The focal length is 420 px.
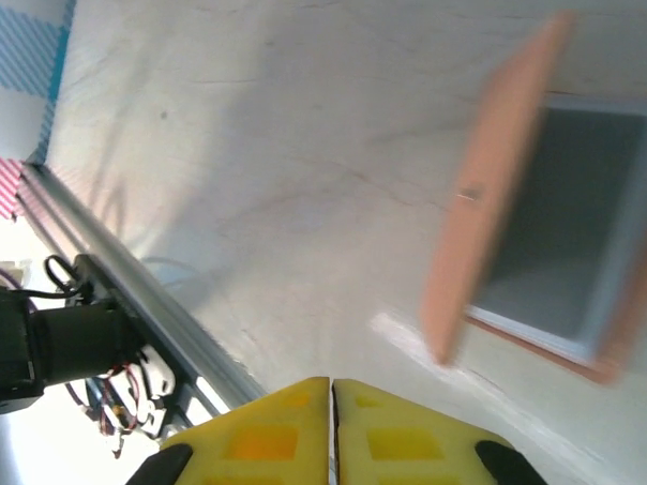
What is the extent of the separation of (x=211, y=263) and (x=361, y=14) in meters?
0.190

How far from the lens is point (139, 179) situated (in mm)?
368

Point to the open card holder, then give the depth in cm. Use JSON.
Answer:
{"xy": [566, 228], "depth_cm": 16.4}

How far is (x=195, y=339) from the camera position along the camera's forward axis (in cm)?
31.7

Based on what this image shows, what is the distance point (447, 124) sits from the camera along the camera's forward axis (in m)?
0.199

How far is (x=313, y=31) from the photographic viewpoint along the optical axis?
0.249 metres

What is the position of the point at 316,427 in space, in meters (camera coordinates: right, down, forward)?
(-0.001, 0.030, 0.068)

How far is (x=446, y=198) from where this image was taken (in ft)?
0.653

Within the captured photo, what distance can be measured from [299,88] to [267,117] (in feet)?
0.099

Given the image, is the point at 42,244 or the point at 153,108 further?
the point at 42,244

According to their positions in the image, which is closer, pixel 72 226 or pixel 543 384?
pixel 543 384

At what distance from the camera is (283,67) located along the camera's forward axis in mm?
264

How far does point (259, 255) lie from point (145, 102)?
19.4cm

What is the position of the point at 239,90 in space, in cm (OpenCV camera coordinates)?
(-5.8, -10.5, 28.9)

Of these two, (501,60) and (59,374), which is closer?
(501,60)

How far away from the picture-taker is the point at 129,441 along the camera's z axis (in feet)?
1.239

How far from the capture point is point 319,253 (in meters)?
0.245

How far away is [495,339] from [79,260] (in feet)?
1.303
